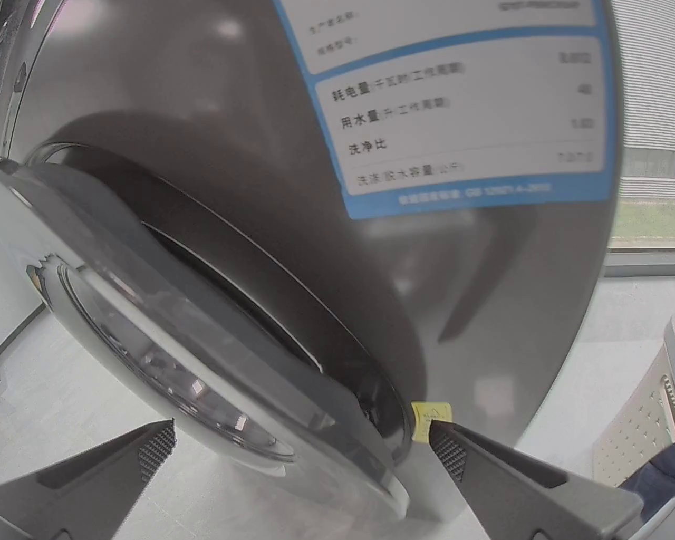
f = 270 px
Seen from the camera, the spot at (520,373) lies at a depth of 3.5 inches.
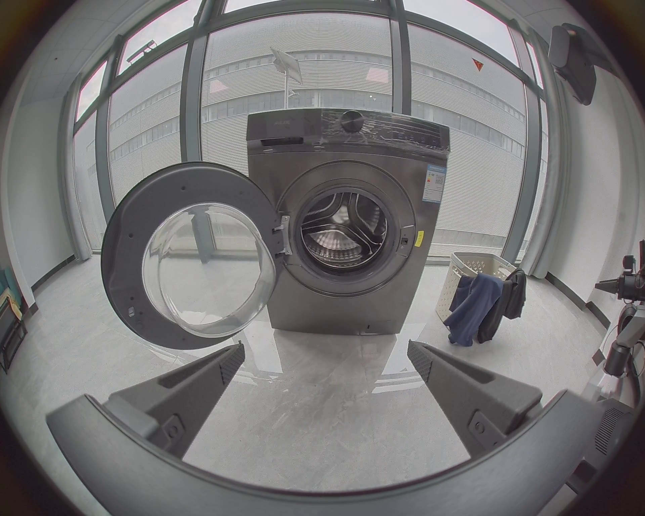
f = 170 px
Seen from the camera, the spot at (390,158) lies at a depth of 16.2 inches.
